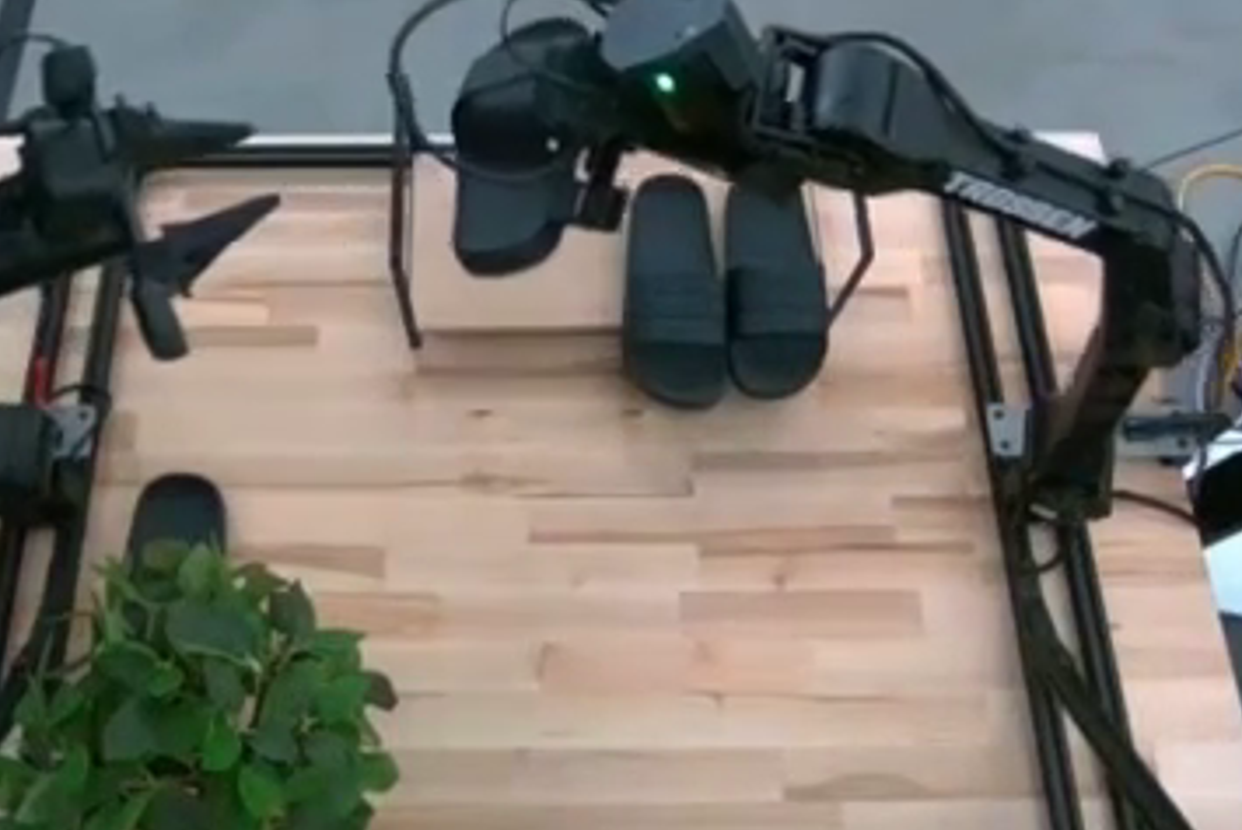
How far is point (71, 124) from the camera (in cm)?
57.2
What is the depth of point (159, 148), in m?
0.655
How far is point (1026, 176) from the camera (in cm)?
61.7
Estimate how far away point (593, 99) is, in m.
0.672
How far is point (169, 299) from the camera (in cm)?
60.0
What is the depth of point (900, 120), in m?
0.600
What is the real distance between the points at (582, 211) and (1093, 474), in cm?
48.6
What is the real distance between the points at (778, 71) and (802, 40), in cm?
3.2
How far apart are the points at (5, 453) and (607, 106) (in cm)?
57.0
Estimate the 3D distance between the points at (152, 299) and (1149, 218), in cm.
55.5
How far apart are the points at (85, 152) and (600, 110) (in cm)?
29.4
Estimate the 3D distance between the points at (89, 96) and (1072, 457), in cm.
76.8
